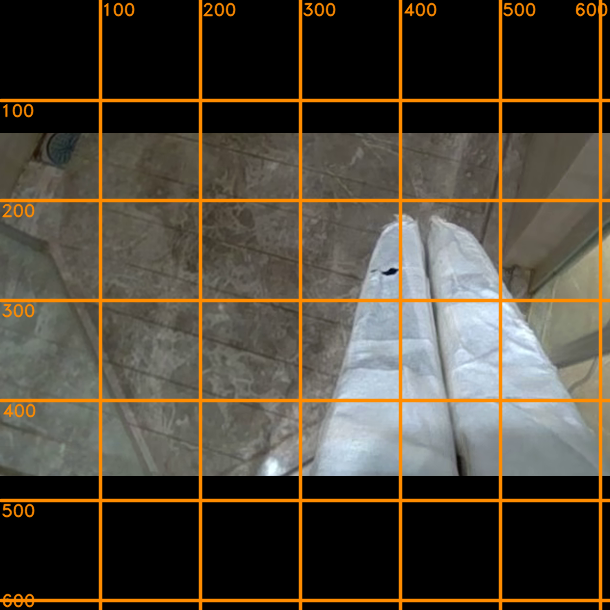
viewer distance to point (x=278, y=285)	96.3 cm.
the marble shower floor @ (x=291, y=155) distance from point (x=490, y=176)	31.8 cm.
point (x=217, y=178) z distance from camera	101.0 cm.
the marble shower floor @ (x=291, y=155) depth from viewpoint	100.3 cm.
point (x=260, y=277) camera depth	96.9 cm.
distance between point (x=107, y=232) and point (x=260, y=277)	25.9 cm.
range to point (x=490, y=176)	95.7 cm.
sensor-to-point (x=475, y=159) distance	96.4 cm.
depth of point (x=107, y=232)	101.9 cm.
